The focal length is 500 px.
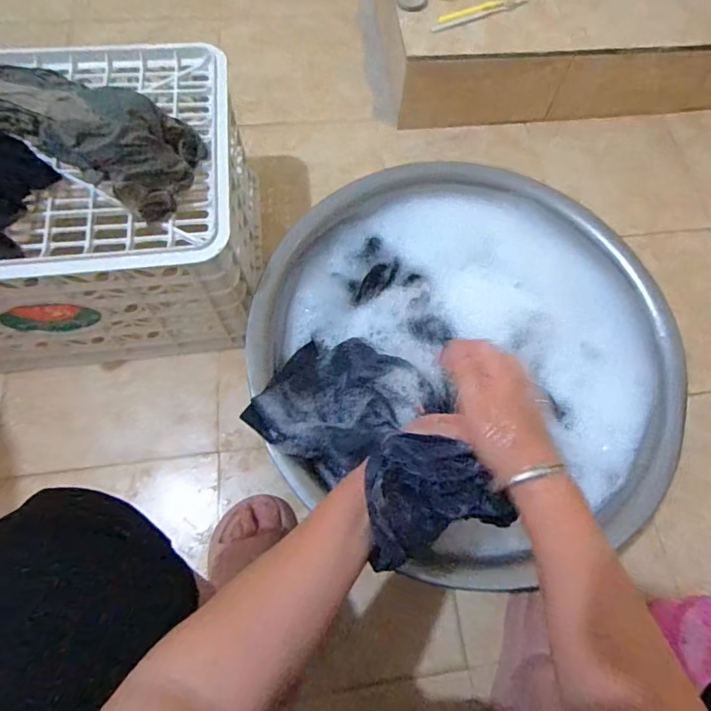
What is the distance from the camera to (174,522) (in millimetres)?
705

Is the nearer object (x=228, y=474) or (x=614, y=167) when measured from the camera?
(x=228, y=474)

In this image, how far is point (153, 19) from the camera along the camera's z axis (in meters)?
1.07

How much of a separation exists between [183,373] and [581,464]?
0.58 meters

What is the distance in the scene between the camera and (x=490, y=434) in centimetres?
35.1

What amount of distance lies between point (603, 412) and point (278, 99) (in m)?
0.85

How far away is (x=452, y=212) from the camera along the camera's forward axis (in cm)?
72.9

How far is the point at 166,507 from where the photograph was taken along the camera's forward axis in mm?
710

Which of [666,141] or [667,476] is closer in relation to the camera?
[667,476]

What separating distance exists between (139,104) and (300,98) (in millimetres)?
575

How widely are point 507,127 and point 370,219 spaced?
0.47 meters

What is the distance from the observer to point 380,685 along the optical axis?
0.66 metres

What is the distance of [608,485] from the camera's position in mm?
602

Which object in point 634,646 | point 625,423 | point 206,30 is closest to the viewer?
point 634,646

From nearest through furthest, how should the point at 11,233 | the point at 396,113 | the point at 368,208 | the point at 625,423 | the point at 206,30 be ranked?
the point at 11,233 < the point at 625,423 < the point at 368,208 < the point at 396,113 < the point at 206,30

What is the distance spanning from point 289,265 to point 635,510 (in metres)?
0.52

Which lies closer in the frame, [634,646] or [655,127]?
[634,646]

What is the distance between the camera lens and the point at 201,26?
3.489 feet

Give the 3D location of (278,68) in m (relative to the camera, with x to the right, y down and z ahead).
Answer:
(-0.162, -0.620, 1.034)

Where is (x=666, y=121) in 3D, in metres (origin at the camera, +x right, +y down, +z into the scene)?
(0.688, -0.519, 1.021)

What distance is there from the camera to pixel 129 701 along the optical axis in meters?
0.30

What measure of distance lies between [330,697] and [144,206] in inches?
24.27

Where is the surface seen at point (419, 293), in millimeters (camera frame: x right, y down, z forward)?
(94, -93, 700)
